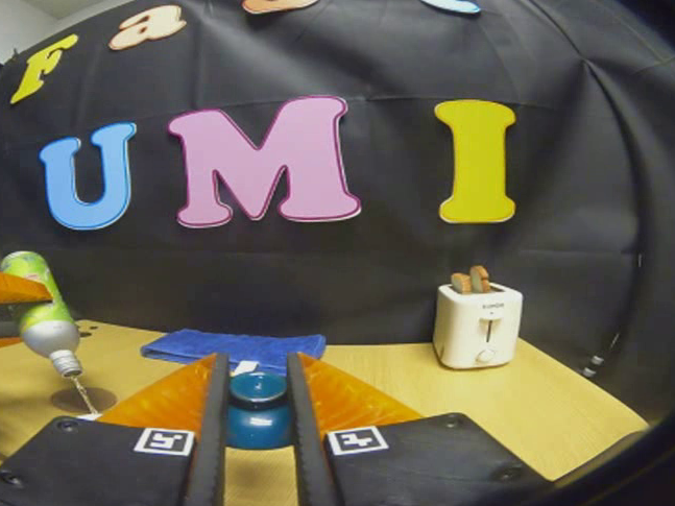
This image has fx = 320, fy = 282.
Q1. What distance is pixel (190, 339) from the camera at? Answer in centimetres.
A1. 57.5 cm

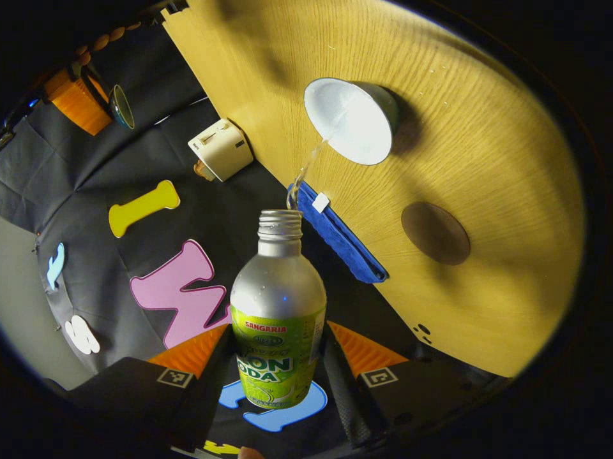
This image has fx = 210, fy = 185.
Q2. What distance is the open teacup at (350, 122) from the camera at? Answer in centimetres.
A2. 13.2 cm

